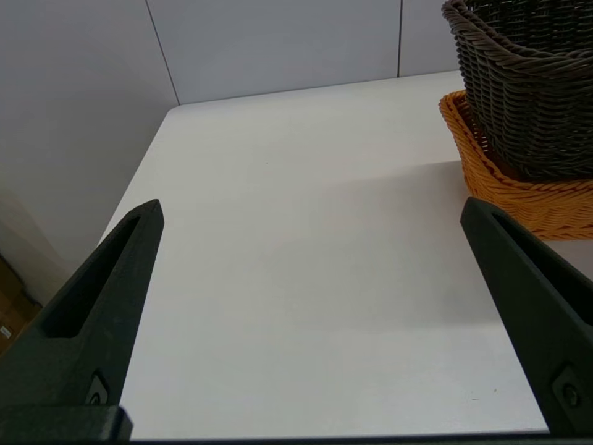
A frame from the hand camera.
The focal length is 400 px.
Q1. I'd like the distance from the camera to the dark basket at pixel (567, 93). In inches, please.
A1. 10.6 in.

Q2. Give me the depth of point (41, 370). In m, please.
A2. 0.064 m.

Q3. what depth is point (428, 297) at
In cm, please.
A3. 35.1 cm.

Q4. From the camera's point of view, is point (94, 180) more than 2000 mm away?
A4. No.

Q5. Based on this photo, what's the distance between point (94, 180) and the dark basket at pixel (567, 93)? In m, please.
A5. 0.846 m.

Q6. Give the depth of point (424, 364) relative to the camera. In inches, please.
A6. 12.0 in.

